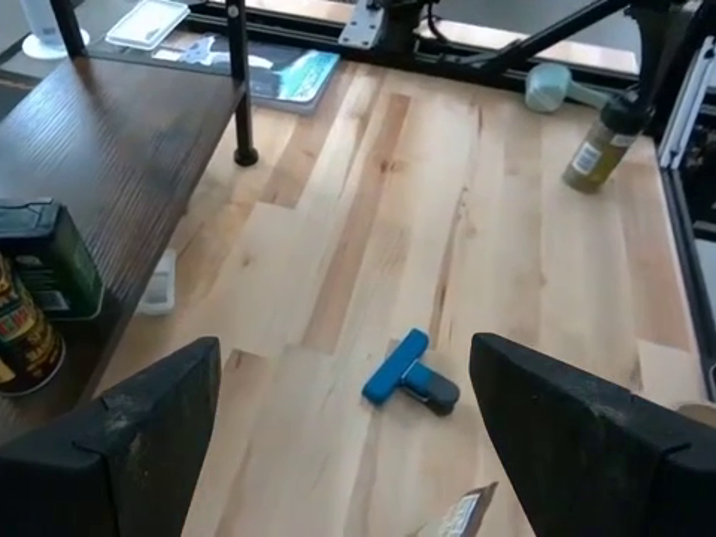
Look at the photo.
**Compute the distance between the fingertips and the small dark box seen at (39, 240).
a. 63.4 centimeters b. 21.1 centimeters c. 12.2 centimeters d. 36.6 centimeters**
b

